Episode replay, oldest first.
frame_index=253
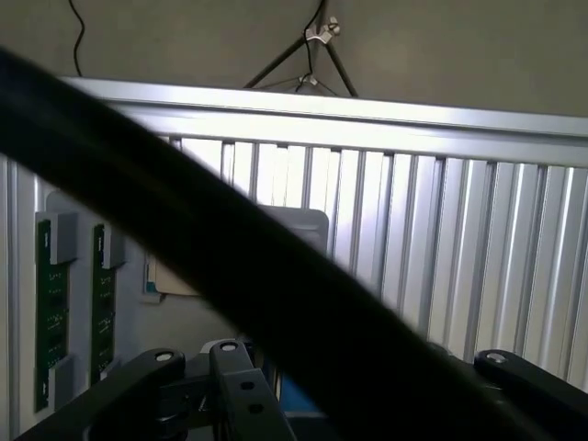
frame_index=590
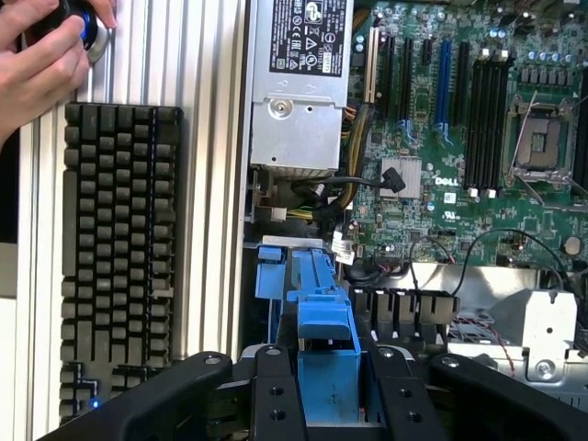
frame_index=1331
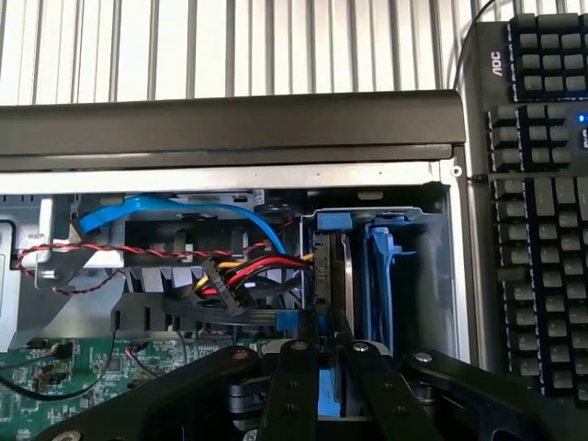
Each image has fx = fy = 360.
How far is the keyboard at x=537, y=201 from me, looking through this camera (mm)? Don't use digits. two hundred ninety-four millimetres
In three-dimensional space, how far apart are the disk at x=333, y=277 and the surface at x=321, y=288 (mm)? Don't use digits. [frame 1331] nine millimetres
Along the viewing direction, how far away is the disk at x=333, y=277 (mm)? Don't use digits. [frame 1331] one hundred seventy-eight millimetres
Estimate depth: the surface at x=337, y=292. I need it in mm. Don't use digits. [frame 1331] one hundred seventy-seven millimetres
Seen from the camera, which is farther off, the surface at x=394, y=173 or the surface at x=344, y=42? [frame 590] the surface at x=394, y=173
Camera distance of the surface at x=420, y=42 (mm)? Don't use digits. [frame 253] one thousand ninety-eight millimetres
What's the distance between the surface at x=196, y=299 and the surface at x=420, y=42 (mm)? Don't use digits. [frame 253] one thousand one hundred thirty-two millimetres
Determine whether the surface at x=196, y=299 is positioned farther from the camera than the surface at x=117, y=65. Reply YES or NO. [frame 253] NO
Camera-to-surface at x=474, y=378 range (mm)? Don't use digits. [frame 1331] ninety-four millimetres
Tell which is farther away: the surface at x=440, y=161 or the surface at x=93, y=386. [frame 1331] the surface at x=93, y=386
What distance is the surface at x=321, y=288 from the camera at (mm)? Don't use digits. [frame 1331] one hundred seventy-five millimetres
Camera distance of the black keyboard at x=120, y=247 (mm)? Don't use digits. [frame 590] three hundred ninety-one millimetres
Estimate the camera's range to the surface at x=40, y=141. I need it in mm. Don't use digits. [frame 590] four hundred eighteen millimetres
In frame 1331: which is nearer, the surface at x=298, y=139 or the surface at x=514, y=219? the surface at x=298, y=139
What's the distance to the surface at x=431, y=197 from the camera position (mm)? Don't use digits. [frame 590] four hundred nine millimetres
